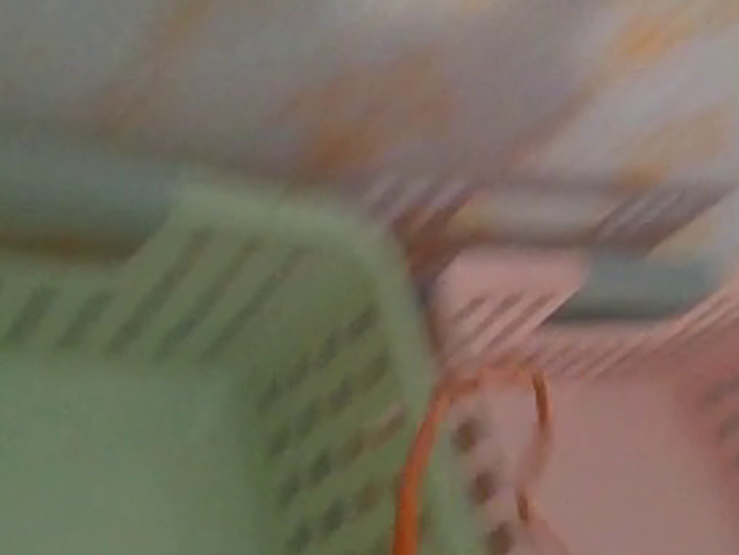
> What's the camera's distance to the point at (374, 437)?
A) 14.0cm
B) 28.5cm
B
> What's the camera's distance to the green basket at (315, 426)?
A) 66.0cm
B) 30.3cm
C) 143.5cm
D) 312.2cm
B
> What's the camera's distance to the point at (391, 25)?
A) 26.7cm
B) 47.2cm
A
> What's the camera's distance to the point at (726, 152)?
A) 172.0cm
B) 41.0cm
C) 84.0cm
B
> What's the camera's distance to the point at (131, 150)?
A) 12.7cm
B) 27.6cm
B
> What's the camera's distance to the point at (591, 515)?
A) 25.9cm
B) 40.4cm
B
